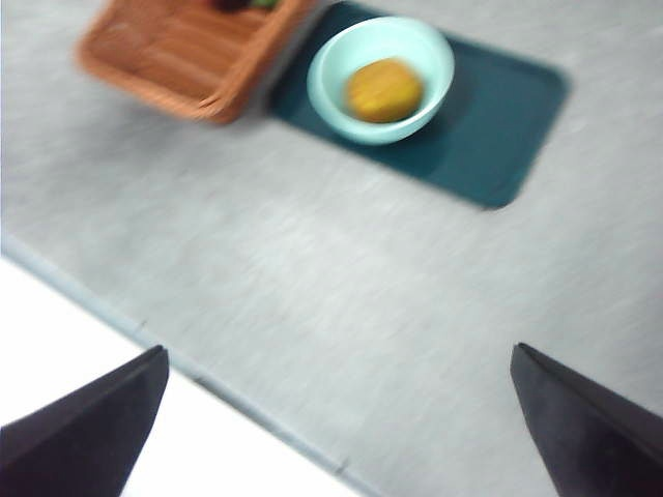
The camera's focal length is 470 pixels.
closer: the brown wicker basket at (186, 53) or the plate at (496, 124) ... the plate
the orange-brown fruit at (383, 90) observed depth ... 416 mm
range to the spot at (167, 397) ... 403 mm
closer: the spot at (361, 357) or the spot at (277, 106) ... the spot at (361, 357)
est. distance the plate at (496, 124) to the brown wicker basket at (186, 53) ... 339 mm
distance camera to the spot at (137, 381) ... 106 mm
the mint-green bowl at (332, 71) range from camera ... 434 mm
